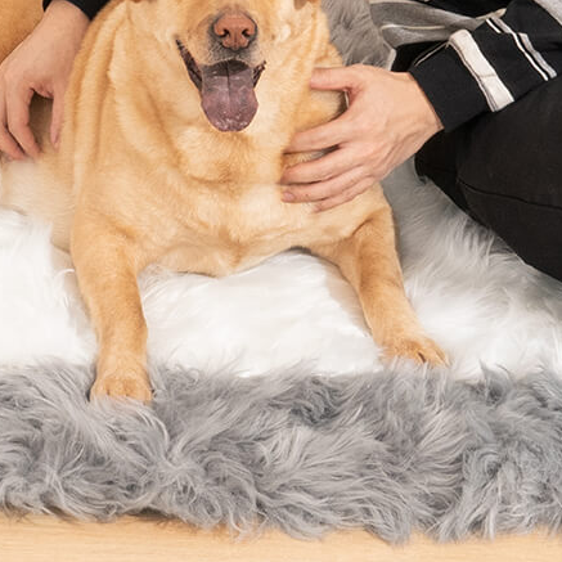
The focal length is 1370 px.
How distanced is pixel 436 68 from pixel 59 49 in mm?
557

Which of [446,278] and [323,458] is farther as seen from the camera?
[446,278]

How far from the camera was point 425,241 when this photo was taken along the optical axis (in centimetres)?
201

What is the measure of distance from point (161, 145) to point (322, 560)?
0.62 meters

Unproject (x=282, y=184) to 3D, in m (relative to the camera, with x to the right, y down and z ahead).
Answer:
(0.00, -0.13, 1.83)

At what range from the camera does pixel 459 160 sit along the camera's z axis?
187 centimetres

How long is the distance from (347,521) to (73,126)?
748mm

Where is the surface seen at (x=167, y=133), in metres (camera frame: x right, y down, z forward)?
(-0.15, -0.20, 1.82)

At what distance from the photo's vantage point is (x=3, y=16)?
2.09 metres

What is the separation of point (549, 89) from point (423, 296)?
0.33 metres

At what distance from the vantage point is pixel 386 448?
159cm

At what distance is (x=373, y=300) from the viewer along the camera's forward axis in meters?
1.82

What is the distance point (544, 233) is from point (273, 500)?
505 millimetres

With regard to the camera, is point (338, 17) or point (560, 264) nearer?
point (560, 264)

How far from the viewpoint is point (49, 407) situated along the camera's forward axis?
161 cm

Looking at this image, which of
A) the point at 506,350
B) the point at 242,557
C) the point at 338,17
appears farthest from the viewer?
the point at 338,17

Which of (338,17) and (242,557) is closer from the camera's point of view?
(242,557)

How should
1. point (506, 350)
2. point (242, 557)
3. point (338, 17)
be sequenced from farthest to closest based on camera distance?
point (338, 17), point (506, 350), point (242, 557)

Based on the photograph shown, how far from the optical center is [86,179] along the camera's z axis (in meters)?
1.91

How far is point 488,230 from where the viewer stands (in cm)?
201

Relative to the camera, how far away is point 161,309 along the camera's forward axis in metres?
1.85

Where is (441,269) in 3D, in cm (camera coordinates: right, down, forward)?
(23, -2, 194)

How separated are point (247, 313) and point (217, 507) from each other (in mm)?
374
